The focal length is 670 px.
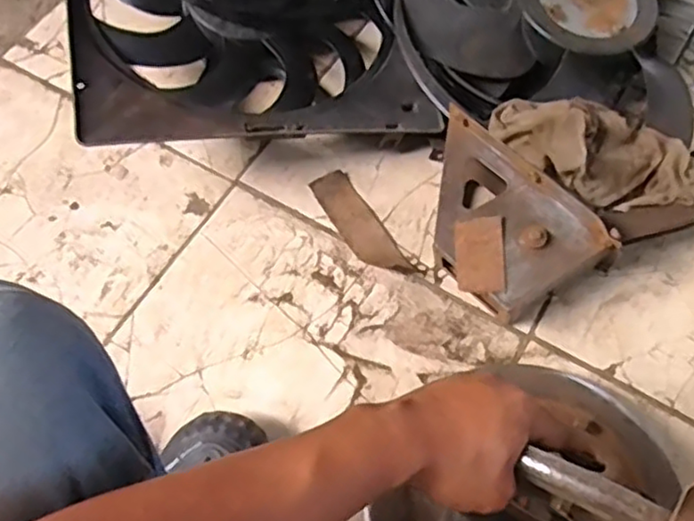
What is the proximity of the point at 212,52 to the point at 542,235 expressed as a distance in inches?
17.99

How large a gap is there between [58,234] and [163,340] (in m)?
0.195

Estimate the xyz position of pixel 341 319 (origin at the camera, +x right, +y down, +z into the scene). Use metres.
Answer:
(-0.006, 0.067, 0.757)

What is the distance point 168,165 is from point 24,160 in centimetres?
18.0

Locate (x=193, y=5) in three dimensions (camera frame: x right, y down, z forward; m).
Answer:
(-0.181, -0.302, 0.812)

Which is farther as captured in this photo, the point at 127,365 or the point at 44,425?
the point at 127,365

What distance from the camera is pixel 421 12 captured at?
0.806 m

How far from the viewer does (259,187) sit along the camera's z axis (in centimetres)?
83.2

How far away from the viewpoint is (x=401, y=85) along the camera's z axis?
33.70 inches

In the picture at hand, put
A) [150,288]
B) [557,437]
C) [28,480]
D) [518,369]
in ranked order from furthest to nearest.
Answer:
1. [150,288]
2. [518,369]
3. [557,437]
4. [28,480]

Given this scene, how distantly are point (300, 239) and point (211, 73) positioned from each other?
0.231 metres

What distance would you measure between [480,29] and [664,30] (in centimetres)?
28.4

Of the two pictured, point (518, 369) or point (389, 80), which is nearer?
point (518, 369)

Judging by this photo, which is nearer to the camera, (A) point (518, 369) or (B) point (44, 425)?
(B) point (44, 425)

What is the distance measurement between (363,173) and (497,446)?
515 mm

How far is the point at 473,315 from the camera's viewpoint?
754 mm

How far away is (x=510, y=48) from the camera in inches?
31.49

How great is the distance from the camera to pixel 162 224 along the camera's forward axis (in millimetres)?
817

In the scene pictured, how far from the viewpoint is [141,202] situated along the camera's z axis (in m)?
0.829

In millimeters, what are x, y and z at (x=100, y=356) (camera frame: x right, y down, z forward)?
(-125, 49, 346)

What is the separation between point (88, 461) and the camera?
0.307 meters

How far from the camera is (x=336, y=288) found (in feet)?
2.537

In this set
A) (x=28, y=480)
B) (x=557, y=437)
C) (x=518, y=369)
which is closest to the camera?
(x=28, y=480)
